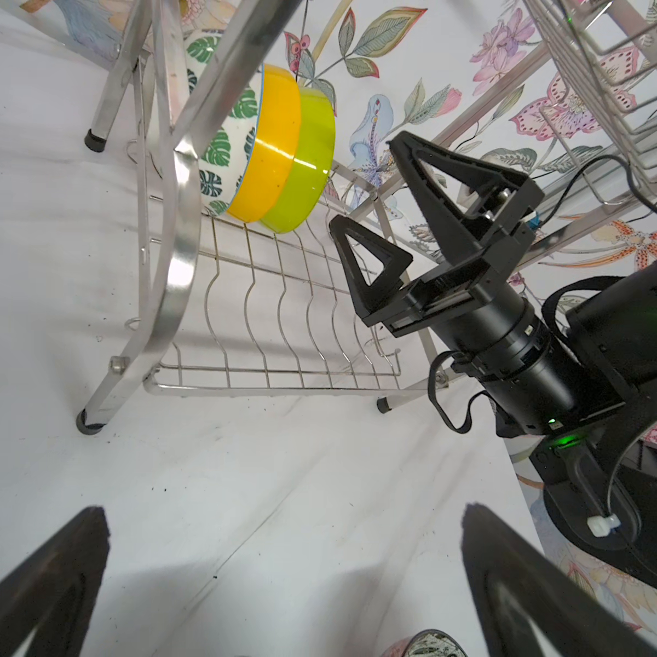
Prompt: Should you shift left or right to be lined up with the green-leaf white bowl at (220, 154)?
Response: Left.

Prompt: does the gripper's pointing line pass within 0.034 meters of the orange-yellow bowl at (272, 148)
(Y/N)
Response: N.

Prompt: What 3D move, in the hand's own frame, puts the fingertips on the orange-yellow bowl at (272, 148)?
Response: Left 0.005 meters, up 0.073 meters, forward 0.209 meters.

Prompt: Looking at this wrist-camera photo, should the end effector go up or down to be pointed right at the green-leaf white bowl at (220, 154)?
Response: Up.

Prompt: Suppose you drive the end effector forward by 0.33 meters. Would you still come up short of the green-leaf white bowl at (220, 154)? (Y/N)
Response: N.

